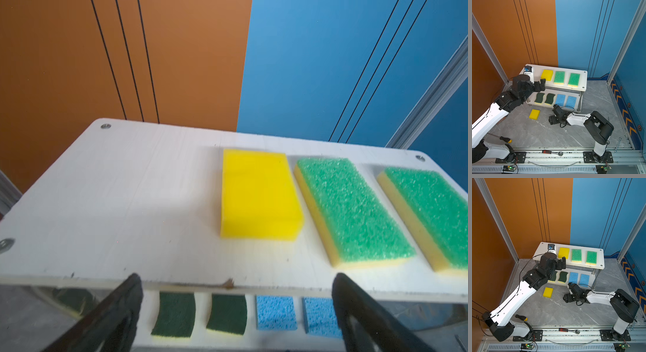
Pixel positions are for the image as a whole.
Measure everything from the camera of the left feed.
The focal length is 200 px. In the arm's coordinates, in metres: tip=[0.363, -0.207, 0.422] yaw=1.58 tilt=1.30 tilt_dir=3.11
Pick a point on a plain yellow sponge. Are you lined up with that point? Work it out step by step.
Plain yellow sponge: pixel (257, 195)
Where the gripper would land if lowered straight down: (223, 322)
Gap right in the image ≈ 0.023 m
Gap up in the image ≈ 0.082 m
Image right, in the arm's axes = (cos(yaw), sin(yaw)) = (cos(1.58), sin(1.58)) = (-0.009, 1.000)
Image up, in the arm's axes = (-sin(yaw), cos(yaw)) = (-1.000, -0.009)
Move = gap right × image right + gap up × image up = 0.023 × (-0.009, 1.000) + 0.082 × (-1.000, -0.009) = (-0.082, 0.022) m
Goal = tip + move = (0.363, -0.207) + (-0.082, 0.022) = (0.281, -0.185) m
Length of the move = √((-0.082)² + 0.022²) = 0.085 m
Lined up (within 0.02 m)? 0.085 ≥ 0.02, so no
